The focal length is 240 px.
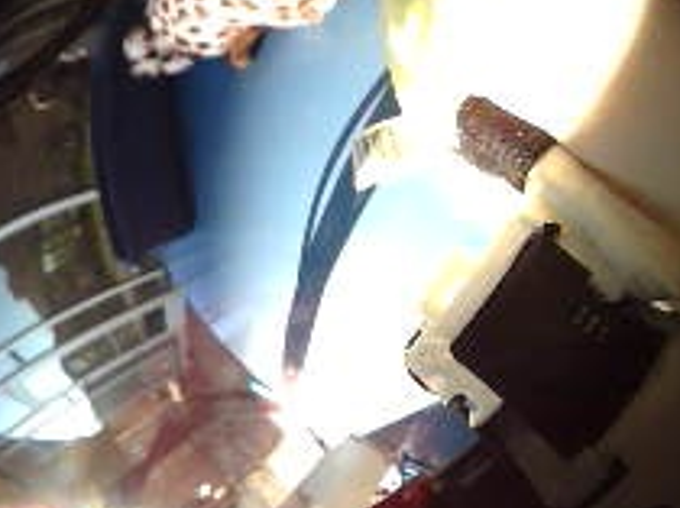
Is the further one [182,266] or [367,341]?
[182,266]

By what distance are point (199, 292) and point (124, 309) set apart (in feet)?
9.085

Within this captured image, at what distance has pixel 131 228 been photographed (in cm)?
22.5

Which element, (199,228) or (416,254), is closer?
(416,254)

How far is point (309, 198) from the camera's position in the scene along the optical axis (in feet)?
0.587

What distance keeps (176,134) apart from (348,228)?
273mm

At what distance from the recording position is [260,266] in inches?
9.55

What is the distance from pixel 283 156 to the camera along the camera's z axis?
181 millimetres

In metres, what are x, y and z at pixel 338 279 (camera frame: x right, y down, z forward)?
(-0.001, 0.019, 0.187)

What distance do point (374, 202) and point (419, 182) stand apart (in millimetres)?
31

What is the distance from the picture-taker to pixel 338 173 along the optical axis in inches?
6.22

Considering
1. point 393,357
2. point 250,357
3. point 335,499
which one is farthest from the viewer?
point 250,357

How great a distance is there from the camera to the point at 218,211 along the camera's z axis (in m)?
0.260

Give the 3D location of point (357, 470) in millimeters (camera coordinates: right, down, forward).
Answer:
(22, 277, 241)

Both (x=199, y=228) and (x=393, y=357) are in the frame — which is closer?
(x=393, y=357)

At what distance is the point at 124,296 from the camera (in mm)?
2147

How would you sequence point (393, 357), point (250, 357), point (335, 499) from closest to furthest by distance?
point (393, 357) → point (335, 499) → point (250, 357)

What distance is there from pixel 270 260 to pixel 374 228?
0.381 feet

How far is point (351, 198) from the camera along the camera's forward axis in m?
0.159

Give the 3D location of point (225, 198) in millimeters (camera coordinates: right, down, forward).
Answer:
(-119, -60, 245)

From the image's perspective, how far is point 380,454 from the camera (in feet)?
0.848

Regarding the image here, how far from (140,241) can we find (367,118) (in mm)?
269

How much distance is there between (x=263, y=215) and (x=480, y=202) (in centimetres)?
17.0
